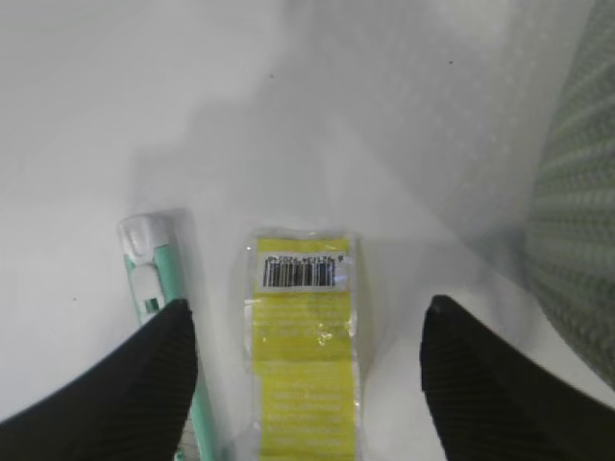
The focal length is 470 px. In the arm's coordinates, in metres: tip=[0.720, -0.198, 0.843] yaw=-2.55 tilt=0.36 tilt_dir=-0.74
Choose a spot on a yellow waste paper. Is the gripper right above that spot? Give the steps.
Yellow waste paper: at (303, 356)
Spot straight below the gripper: (313, 277)
Offset right in the picture ≈ -0.004 m
Offset up in the picture ≈ -0.025 m
Picture right, in the arm's axes = (cos(yaw), sin(yaw)) = (cos(-2.55), sin(-2.55)) = (-0.830, -0.558)
Picture up, in the arm's axes = (-sin(yaw), cos(yaw)) = (0.558, -0.830)
Move = offset right * picture right + offset up * picture up = -0.004 * (-0.830, -0.558) + (-0.025) * (0.558, -0.830) = (-0.011, 0.023) m
New position = tip + move = (0.720, -0.198) + (-0.011, 0.023) = (0.709, -0.175) m
Distance to move = sqrt((-0.011)^2 + 0.023^2) = 0.025 m
Lined up (within 0.02 m)? 0.025 >= 0.02, so no
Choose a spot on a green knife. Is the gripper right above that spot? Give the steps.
Green knife: at (155, 279)
Spot straight below the gripper: (313, 277)
Offset right in the picture ≈ -0.054 m
Offset up in the picture ≈ 0.000 m
Picture right, in the arm's axes = (cos(yaw), sin(yaw)) = (cos(-2.55), sin(-2.55)) = (-0.830, -0.558)
Picture up, in the arm's axes = (-sin(yaw), cos(yaw)) = (0.558, -0.830)
Move = offset right * picture right + offset up * picture up = -0.054 * (-0.830, -0.558) + 0.000 * (0.558, -0.830) = (0.045, 0.030) m
New position = tip + move = (0.720, -0.198) + (0.045, 0.030) = (0.765, -0.168) m
Distance to move = sqrt(0.045^2 + 0.030^2) = 0.054 m
Lined up (within 0.02 m)? 0.054 >= 0.02, so no
